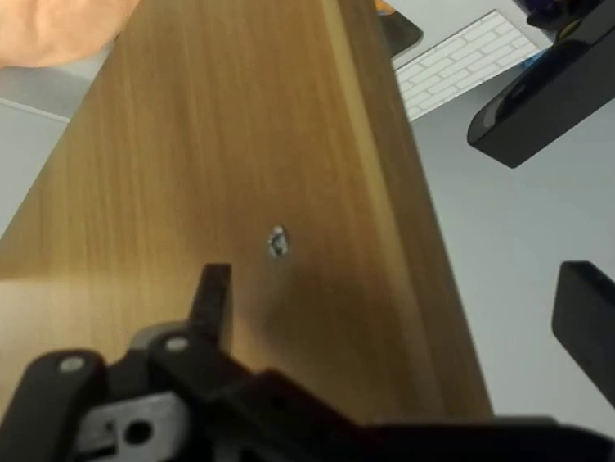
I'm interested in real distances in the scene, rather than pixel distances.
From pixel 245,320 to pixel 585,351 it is 86mm.
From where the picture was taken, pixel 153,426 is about 115mm away.
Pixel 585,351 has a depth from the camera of 149mm.
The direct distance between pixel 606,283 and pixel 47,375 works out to 122mm.
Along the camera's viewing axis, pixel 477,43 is 1233mm out.
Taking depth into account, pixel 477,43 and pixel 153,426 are 1252mm apart.
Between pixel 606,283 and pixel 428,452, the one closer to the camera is pixel 428,452.
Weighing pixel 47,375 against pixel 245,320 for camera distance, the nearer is pixel 47,375.
